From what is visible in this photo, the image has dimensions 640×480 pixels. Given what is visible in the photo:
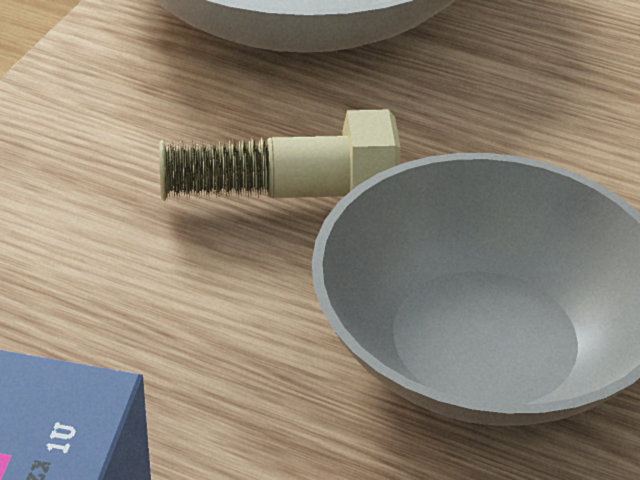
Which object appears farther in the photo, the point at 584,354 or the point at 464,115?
the point at 464,115

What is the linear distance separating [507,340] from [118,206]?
0.134m

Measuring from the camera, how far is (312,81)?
20.27 inches

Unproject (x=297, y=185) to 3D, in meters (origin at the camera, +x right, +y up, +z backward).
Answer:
(-0.007, 0.017, -0.448)

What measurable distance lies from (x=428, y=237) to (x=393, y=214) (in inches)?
0.56

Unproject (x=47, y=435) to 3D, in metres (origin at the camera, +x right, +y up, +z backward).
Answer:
(-0.057, -0.041, -0.300)

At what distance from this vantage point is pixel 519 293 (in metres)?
0.434

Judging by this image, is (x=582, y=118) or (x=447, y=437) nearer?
(x=447, y=437)

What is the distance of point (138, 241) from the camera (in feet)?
1.478

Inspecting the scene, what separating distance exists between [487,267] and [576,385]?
0.176ft

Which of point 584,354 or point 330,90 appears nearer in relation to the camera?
point 584,354

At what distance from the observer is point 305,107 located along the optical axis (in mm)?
504

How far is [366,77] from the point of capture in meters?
0.518

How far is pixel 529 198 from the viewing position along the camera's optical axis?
439 millimetres

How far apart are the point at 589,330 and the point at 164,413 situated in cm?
12.7

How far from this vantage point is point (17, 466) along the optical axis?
29.4cm

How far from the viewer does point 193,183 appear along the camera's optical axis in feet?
1.464
